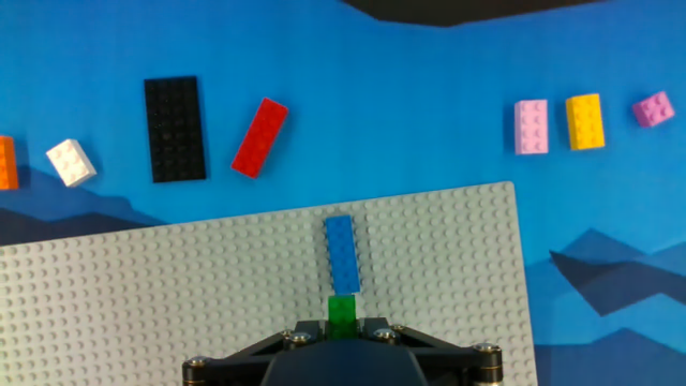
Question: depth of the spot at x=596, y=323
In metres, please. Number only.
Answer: 0.307

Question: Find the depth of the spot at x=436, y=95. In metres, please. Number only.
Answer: 0.305

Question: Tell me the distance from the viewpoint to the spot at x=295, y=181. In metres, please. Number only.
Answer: 0.305

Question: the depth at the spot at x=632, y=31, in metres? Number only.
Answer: 0.305

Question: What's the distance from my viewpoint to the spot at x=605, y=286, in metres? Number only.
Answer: 0.307

